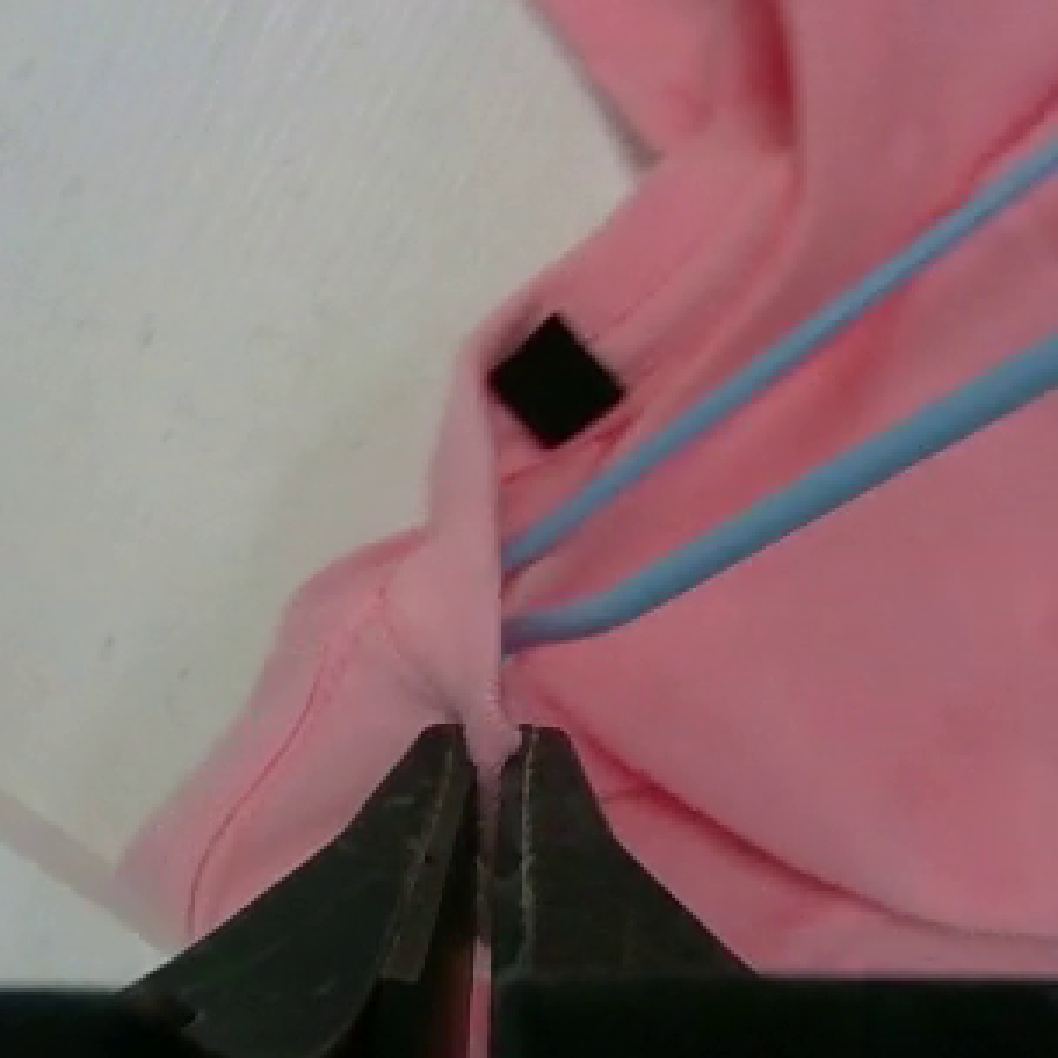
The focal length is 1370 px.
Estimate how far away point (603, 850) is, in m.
0.107
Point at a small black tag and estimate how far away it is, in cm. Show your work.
Pixel: (555, 388)
Edges: (516, 344), (590, 427)
Span in pixels = √((590 - 516)² + (427 - 344)²) = 111 px
Physical span ≈ 1.7 cm
Depth = focal length × physical span / span in pixels = 1370 × 1.7 / 111 = 21.0 cm
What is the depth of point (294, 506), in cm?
28.2
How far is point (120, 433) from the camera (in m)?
0.287
